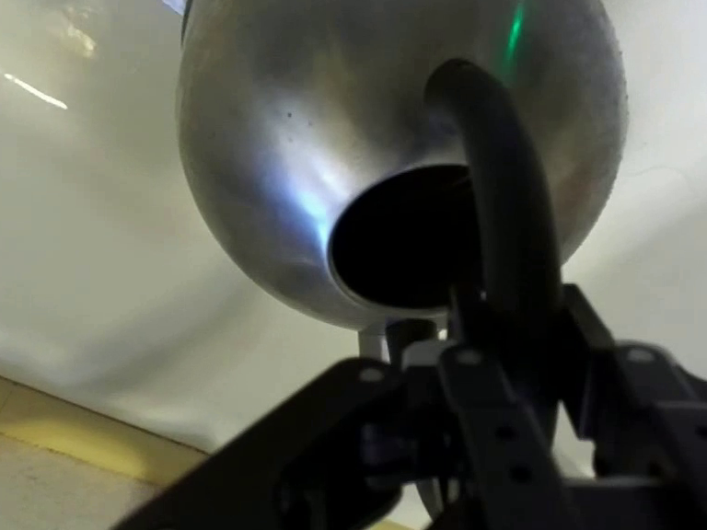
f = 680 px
What is the distance between the camera and pixel (320,303)? Measure in millimeters. Return JSON. Answer: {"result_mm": 219}
From pixel (179,400), how far is pixel (320,303)? Measure in millimeters. Return JSON. Answer: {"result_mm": 223}
how far apart pixel (664,147) and pixel (100,184)
Measure in millimeters. Return JSON. Answer: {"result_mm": 373}
quick check: pixel (664,147) or pixel (186,505) closer to cam? Return JSON. Answer: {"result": "pixel (186,505)"}
Find the distance between pixel (179,400) and the camera. Measure in millimeters. Return JSON. Answer: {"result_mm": 409}
In this picture, how far from the camera is pixel (100,184)? Measure in millimeters. Return JSON. Answer: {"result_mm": 439}
